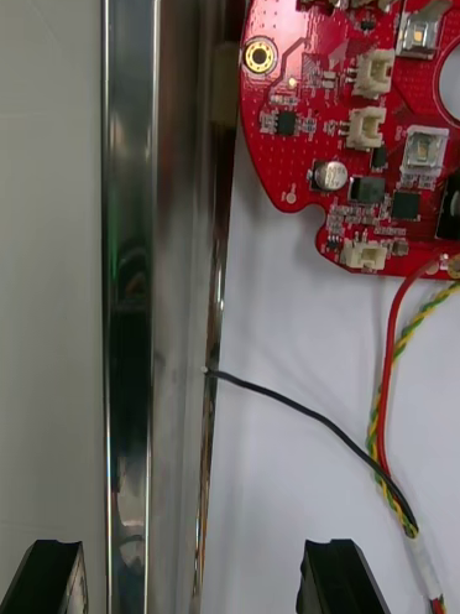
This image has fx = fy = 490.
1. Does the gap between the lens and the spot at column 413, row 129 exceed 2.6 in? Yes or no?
yes
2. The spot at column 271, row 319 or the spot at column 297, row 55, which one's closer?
the spot at column 297, row 55
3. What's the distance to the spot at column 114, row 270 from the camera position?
roughly 4.1 in
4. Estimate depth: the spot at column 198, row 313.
roughly 5.0 in
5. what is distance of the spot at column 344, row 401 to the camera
roughly 5.5 in
